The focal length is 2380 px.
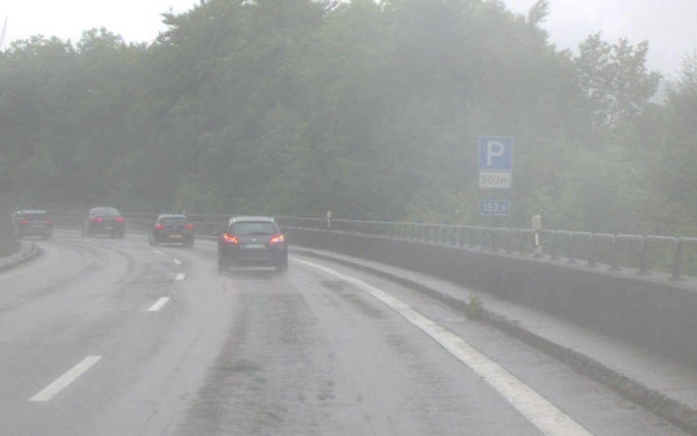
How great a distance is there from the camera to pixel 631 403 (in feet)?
62.7

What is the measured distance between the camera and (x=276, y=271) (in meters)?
60.2

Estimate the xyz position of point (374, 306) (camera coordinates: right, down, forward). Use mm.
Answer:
(468, 1562, 42732)

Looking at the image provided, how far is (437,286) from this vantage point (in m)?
42.7

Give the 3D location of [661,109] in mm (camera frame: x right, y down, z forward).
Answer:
(10087, -3465, 76830)

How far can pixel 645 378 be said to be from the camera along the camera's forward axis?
19.7 metres

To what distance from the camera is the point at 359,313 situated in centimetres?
4271

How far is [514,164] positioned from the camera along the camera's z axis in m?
42.6

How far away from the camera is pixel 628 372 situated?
20807 mm

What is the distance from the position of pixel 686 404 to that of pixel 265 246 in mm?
43082

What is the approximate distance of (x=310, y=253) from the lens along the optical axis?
2373 inches

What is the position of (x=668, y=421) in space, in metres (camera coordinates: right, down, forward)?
(2.36, 1.48, 17.51)

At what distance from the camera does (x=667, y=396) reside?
60.2 ft
